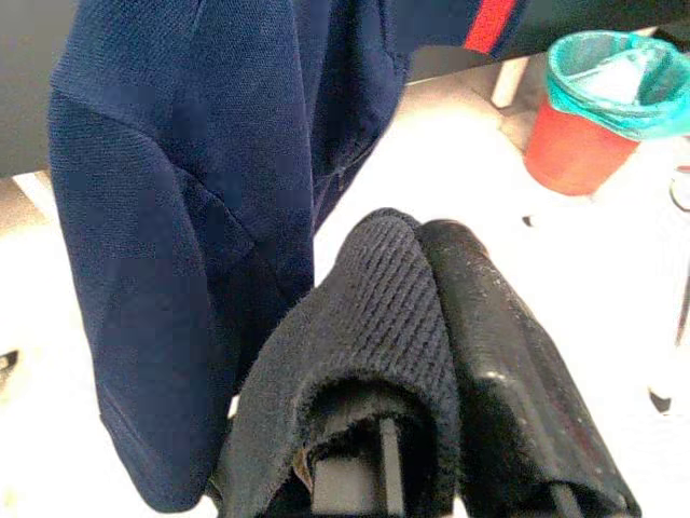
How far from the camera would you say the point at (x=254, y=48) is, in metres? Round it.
0.11
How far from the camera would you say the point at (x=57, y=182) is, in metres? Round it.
0.11
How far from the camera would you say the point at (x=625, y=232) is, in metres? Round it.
0.96
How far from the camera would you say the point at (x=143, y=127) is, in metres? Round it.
0.10
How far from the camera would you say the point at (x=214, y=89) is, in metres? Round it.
0.11
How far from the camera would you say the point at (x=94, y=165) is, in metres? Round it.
0.10
